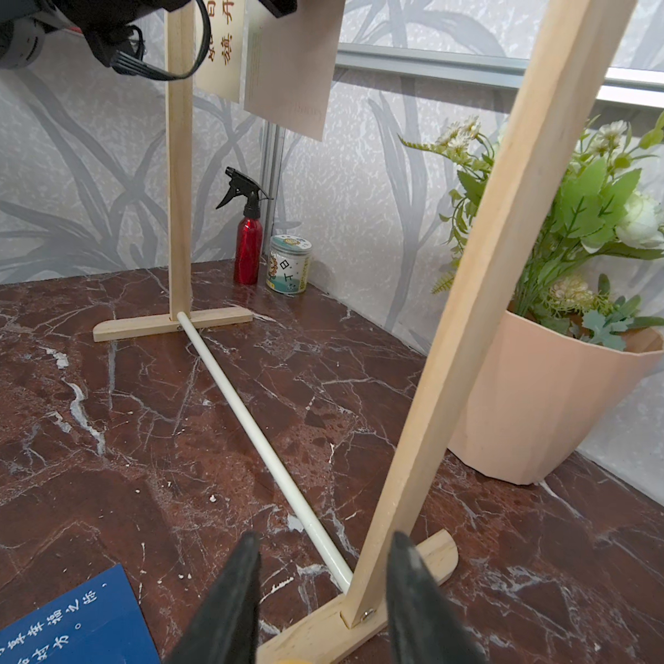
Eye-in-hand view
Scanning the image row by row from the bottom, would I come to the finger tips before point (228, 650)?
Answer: No.
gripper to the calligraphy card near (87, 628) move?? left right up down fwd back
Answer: Left: 15.1 centimetres, down: 17.7 centimetres, forward: 7.2 centimetres.
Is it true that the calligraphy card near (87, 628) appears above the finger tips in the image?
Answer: No.
